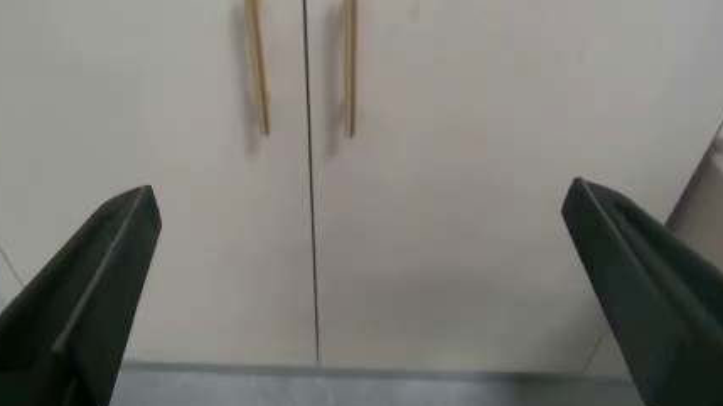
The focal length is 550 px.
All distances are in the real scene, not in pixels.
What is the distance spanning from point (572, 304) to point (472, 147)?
0.306 meters

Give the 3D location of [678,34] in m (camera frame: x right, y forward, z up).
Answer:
(0.263, 0.481, 0.140)

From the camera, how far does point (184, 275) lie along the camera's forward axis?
0.675 metres

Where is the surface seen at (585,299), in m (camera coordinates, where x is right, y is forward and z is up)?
(0.287, 0.724, -0.125)

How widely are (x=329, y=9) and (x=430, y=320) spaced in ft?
1.493

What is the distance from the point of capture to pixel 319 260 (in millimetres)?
667

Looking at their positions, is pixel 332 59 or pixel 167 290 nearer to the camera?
pixel 332 59

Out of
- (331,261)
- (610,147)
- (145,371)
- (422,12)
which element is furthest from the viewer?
(145,371)

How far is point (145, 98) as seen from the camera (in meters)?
0.504

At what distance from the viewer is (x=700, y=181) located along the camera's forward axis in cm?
61.1

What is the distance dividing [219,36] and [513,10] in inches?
9.58

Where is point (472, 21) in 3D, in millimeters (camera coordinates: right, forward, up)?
(90, 465, 150)

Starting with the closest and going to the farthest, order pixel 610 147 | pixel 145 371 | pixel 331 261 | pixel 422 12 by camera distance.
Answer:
pixel 422 12 → pixel 610 147 → pixel 331 261 → pixel 145 371

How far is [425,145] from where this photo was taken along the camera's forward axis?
1.823 ft

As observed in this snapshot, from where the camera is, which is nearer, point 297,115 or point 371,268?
point 297,115

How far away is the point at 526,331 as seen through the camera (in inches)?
30.34

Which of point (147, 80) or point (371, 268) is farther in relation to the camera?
point (371, 268)

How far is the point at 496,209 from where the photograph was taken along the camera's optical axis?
2.027 ft

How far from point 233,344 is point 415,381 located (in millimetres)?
308

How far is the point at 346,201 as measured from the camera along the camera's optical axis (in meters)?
0.602

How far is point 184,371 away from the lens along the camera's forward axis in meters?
0.876

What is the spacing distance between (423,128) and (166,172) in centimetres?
27.0

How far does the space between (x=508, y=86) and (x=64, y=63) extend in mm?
399
